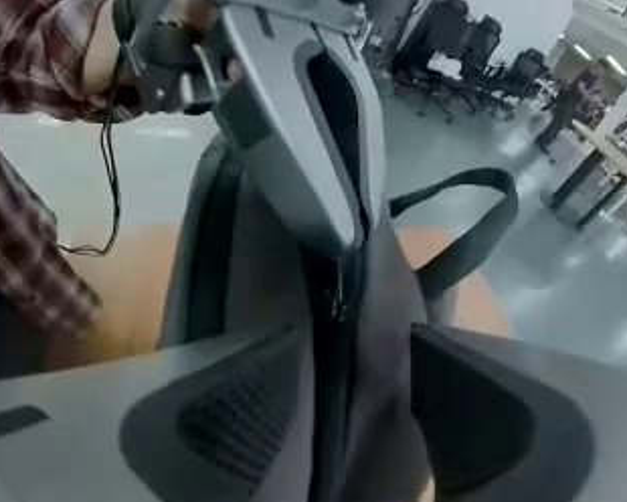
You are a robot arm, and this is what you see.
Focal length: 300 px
which farther the surface at (178, 29) or the surface at (367, 100) = the surface at (367, 100)
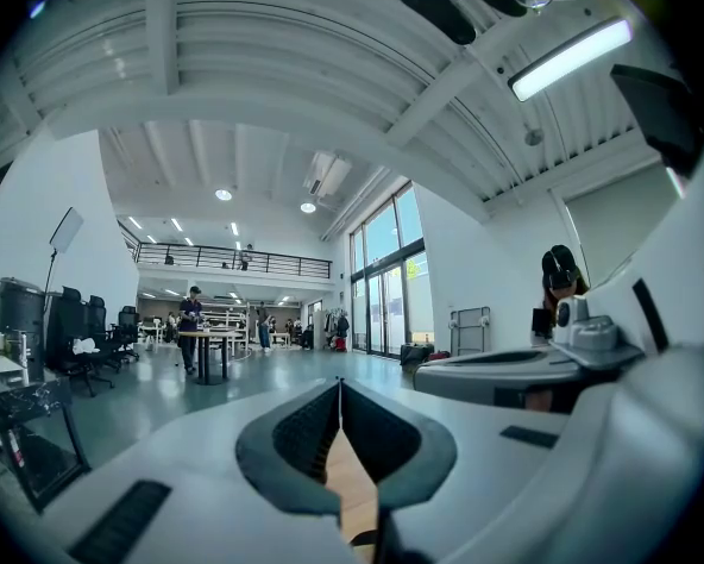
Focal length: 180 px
which farther the surface at (283, 296) or the surface at (412, 276) = the surface at (283, 296)
